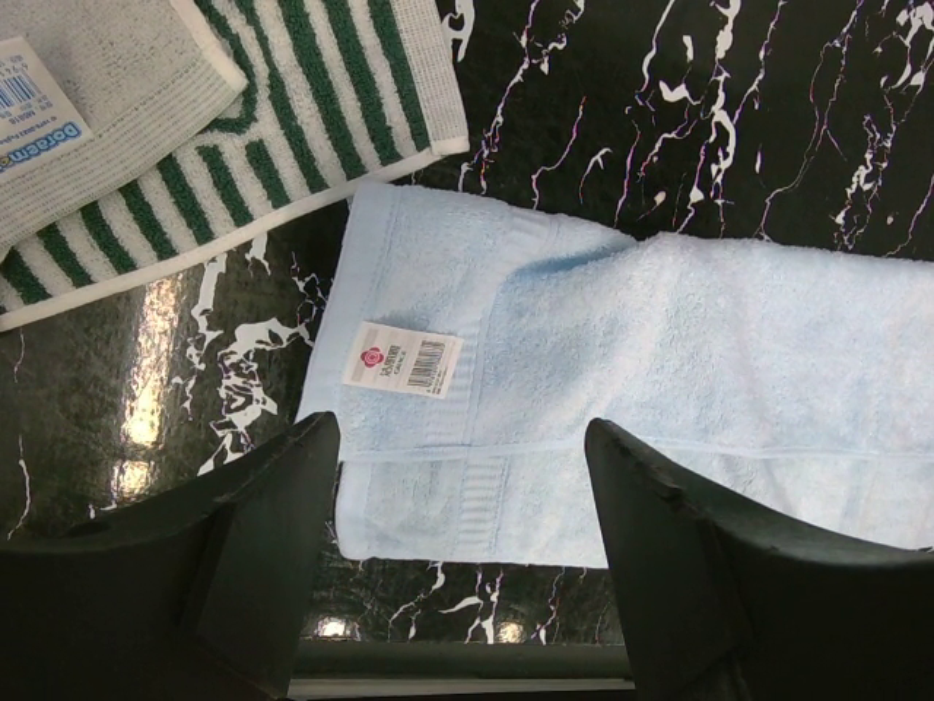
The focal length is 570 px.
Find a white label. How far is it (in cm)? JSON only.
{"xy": [390, 358], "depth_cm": 24.6}
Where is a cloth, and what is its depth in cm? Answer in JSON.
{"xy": [769, 364], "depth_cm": 31.1}
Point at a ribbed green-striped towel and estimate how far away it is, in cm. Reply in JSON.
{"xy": [352, 95], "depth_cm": 22.2}
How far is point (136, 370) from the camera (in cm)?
23.0
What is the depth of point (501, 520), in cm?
29.6
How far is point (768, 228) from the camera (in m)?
0.301
